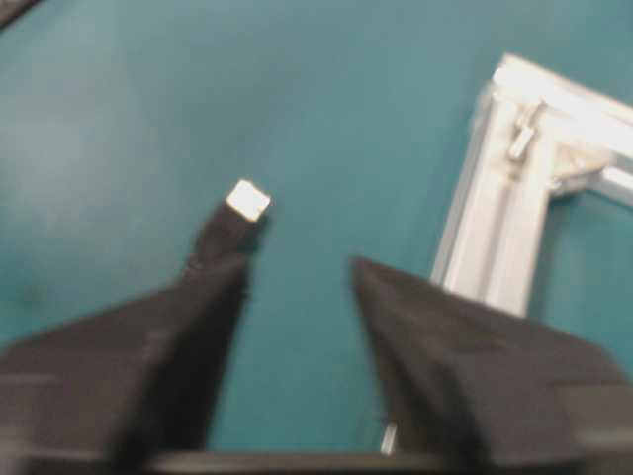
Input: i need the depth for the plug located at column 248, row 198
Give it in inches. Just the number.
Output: 9.3
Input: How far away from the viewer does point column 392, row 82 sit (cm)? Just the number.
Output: 28.5
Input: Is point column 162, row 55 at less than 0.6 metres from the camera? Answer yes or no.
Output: yes
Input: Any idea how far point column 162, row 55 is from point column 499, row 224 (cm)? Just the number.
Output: 15.0
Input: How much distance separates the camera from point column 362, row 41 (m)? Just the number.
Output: 0.292
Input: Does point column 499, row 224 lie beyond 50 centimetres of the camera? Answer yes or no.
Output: no
